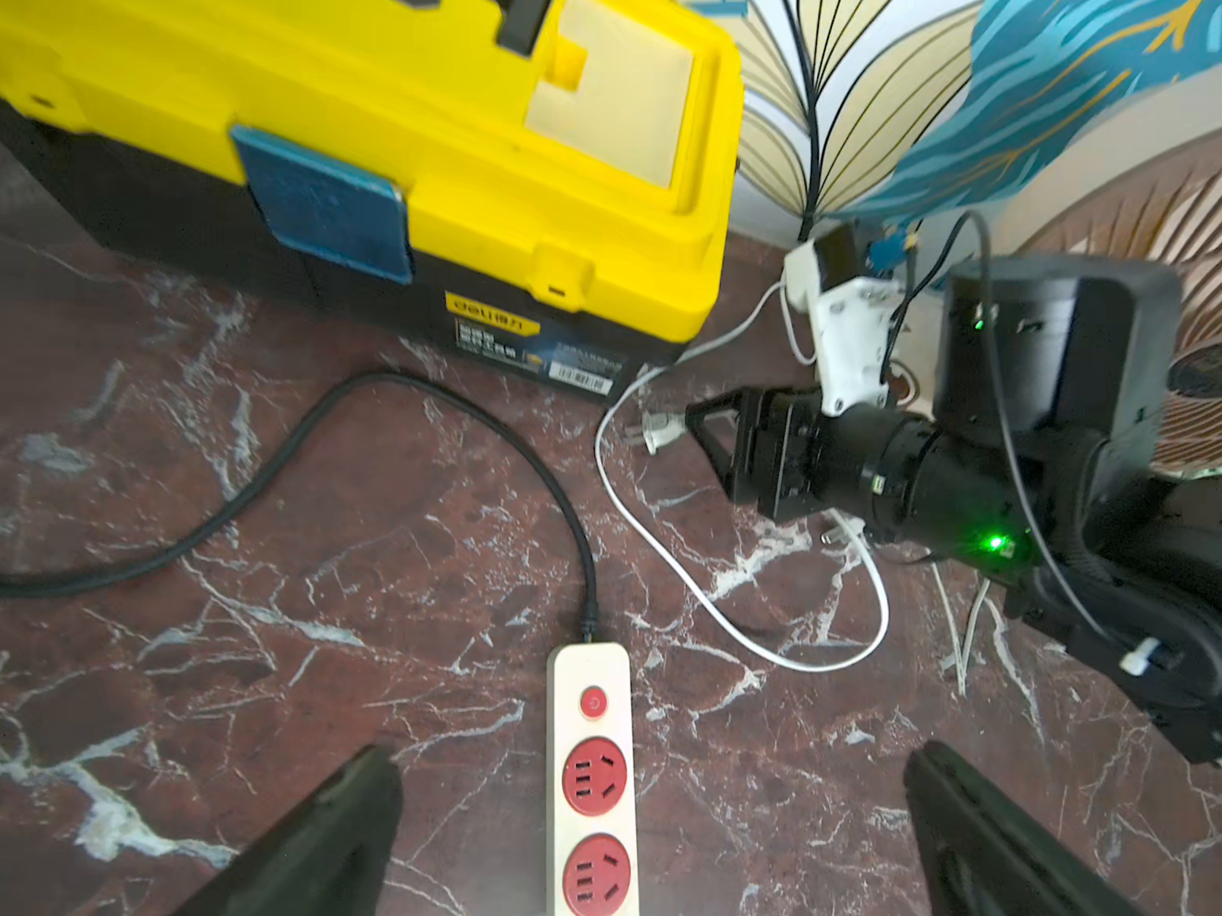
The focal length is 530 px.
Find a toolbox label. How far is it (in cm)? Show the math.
Location: (496, 320)
Opposite edges: (447, 302), (539, 331)
Size in pixels = sqrt((539 - 447)**2 + (331 - 302)**2) = 96 px
True size ~ 5.4 cm
Distance = focal length * true size / size in pixels = 530 * 5.4 / 96 = 29.8 cm
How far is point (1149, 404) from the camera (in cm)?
19.1
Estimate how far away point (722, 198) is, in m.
0.25
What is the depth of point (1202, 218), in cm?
23.0
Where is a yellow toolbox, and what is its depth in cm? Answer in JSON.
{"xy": [387, 119], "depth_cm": 20.5}
